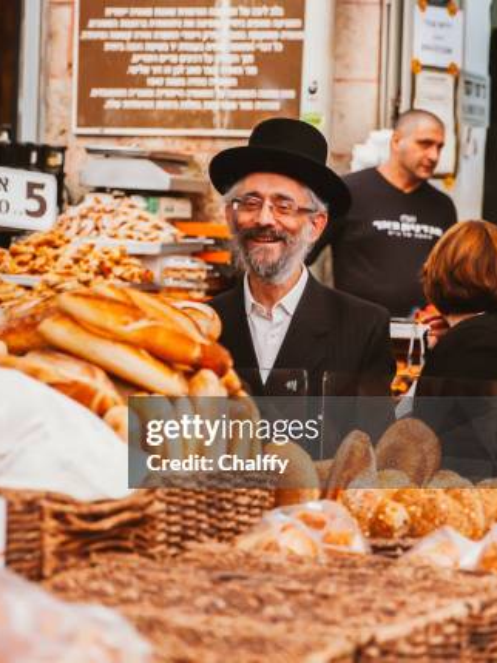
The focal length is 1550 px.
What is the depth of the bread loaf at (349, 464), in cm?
264.8
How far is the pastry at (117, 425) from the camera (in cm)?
220.9
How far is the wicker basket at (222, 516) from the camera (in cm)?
225.2
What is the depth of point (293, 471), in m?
2.510
